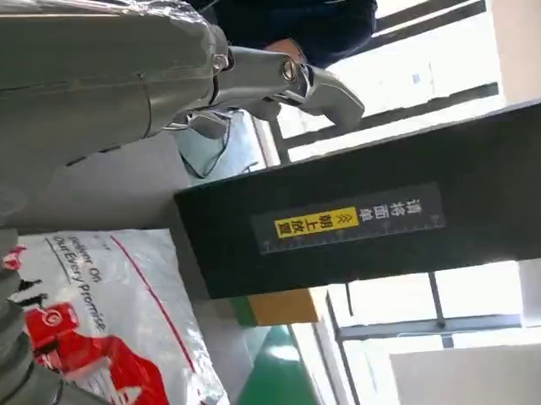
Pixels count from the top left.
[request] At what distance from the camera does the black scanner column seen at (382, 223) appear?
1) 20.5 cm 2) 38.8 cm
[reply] 2)
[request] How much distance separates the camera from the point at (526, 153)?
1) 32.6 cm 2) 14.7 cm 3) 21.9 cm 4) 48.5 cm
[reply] 1)
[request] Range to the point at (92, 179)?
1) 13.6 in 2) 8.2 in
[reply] 1)
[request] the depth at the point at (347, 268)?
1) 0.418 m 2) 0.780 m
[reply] 1)
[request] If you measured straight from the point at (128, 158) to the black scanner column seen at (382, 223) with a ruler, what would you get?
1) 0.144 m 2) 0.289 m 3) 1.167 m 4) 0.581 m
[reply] 2)
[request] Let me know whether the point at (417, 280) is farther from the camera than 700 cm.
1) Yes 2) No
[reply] 2)
